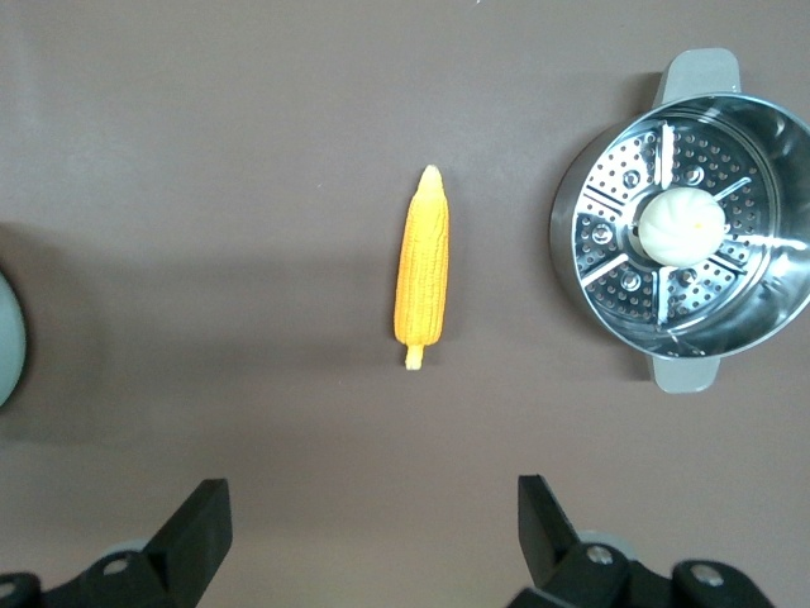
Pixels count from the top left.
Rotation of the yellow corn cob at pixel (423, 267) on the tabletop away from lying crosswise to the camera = 86 degrees
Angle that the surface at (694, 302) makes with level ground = 2 degrees
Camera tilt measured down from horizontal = 78 degrees
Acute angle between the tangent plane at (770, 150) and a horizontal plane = 77 degrees
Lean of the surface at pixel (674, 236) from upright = 61 degrees
